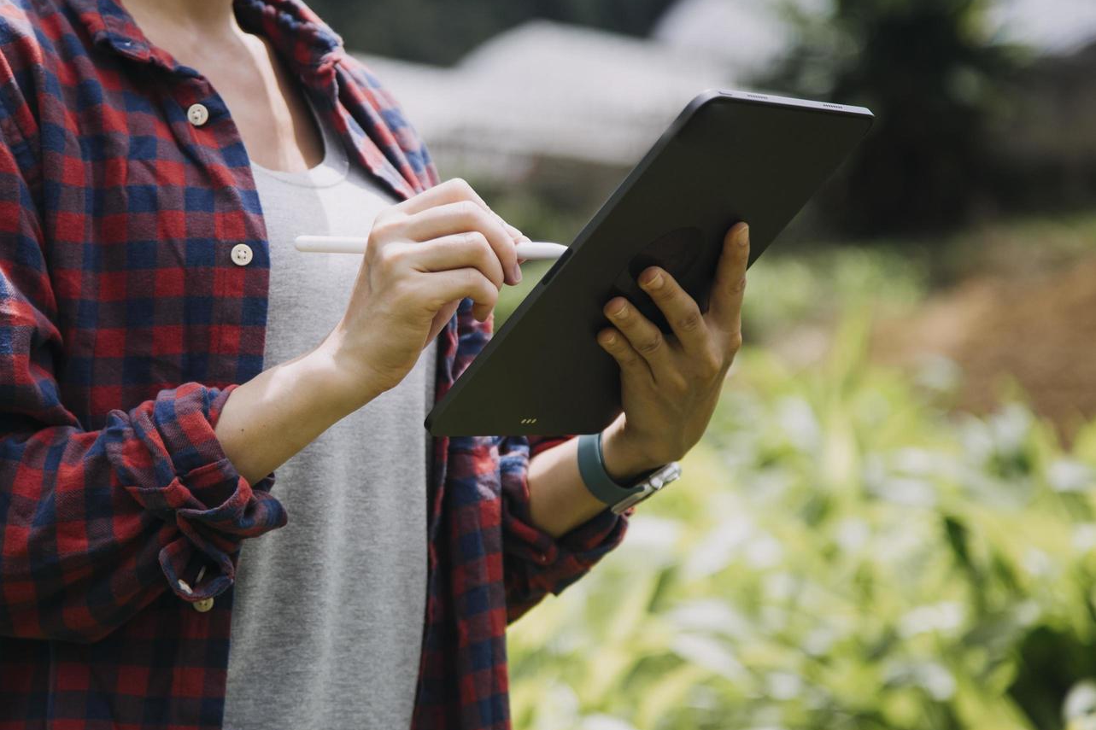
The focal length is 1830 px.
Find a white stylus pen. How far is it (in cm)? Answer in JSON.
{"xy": [361, 243], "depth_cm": 99.6}
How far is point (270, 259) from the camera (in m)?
1.061
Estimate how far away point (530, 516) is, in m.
1.232
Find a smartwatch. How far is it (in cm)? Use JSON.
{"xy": [612, 485], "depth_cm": 117.2}
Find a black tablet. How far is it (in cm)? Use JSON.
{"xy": [638, 236], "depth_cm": 101.0}
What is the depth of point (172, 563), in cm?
98.1
